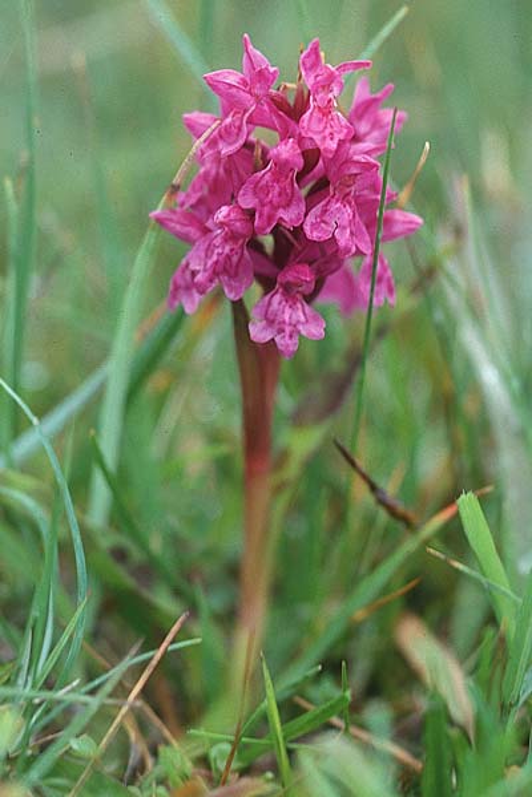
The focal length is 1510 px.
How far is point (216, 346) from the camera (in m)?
0.354
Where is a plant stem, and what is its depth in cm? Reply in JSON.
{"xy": [254, 480], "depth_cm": 26.7}
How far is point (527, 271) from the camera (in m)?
0.353
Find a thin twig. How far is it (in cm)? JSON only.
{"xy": [129, 703], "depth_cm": 20.9}
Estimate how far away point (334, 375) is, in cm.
29.0
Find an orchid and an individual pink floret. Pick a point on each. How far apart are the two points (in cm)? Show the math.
Orchid: pixel (287, 198), depth ≈ 23.0 cm
Individual pink floret: pixel (325, 98), depth ≈ 23.0 cm
Gap across the image ≈ 1.6 cm
Depth gap = 23.0 - 23.0 = 0.0 cm
Total distance = sqrt(gap across the image^2 + depth gap^2) = sqrt(1.6^2 + 0.0^2) = 1.6 cm
